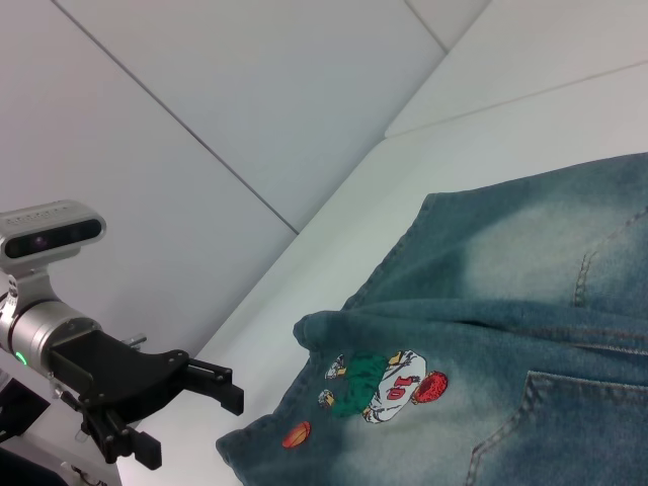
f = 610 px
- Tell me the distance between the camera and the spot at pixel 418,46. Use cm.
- Around 95.1 centimeters.
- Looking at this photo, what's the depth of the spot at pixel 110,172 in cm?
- Around 78.5 centimeters.
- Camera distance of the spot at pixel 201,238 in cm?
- Around 84.3 centimeters.
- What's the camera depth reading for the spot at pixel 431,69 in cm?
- Around 96.1 centimeters.
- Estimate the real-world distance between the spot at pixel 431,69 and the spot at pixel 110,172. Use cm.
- Around 50.5 centimeters.
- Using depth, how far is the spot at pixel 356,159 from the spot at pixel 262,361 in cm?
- Around 38.7 centimeters.
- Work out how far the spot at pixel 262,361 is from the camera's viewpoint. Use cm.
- Around 65.6 centimeters.
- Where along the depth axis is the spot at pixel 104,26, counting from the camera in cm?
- Around 76.2 centimeters.
